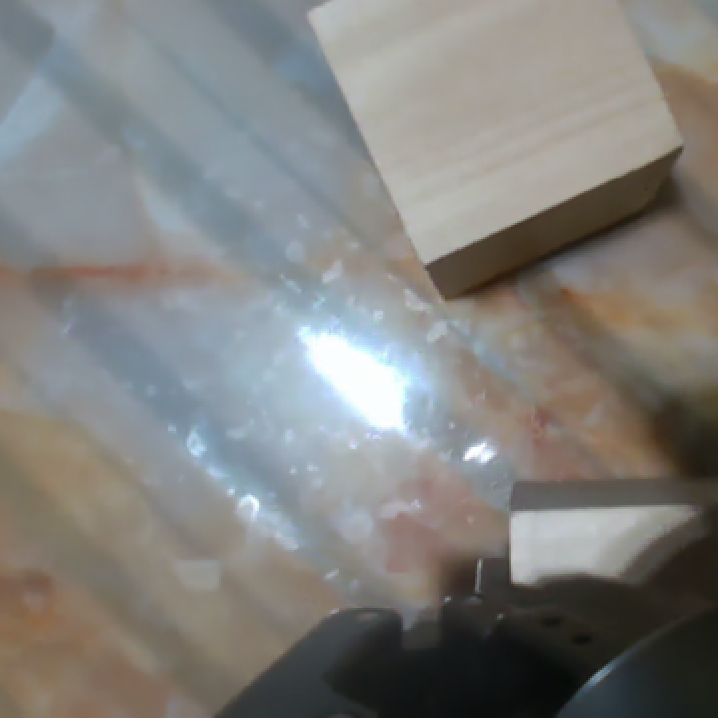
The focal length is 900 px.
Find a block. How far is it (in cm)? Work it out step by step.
Pixel: (503, 90)
Opposite edges: (374, 157), (635, 38)
Size in the image = √((635 - 374)² + (157 - 38)²) = 287 px
Real size ≈ 5.9 cm
Depth = focal length × real size / size in the image = 900 × 5.9 / 287 = 18.5 cm
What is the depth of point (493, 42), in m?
0.187
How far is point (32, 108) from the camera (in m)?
0.248
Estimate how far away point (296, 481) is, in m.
0.242
